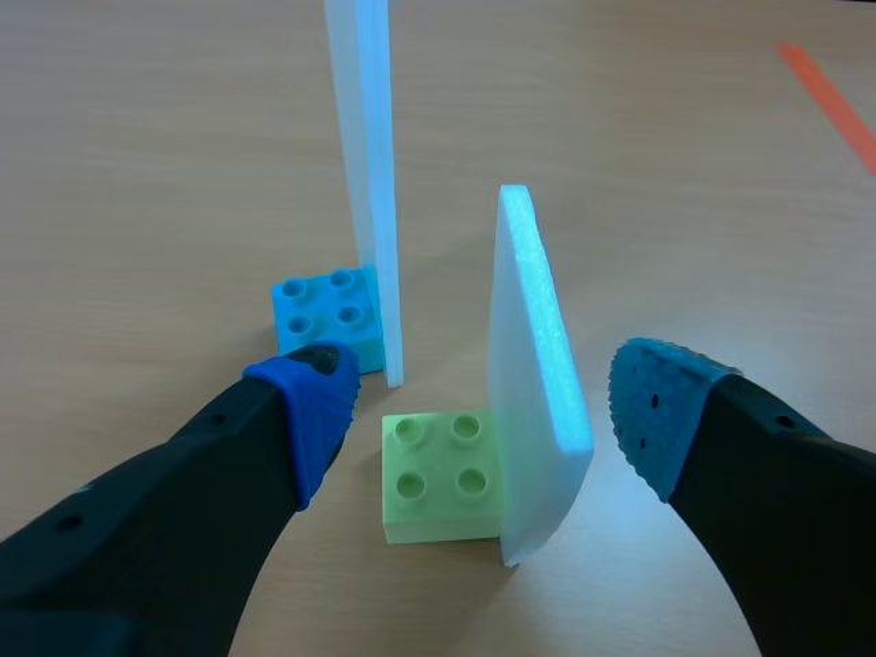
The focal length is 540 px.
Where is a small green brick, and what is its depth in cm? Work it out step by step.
Location: (442, 472)
Edges: (440, 413), (444, 540)
Apparent size = √((444 − 440)² + (540 − 413)²) = 127 px
Real size ≈ 3.4 cm
Depth = focal length × real size ÷ apparent size = 540 × 3.4 ÷ 127 = 14.5 cm
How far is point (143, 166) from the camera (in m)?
0.25
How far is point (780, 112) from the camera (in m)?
0.30
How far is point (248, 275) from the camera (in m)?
0.21
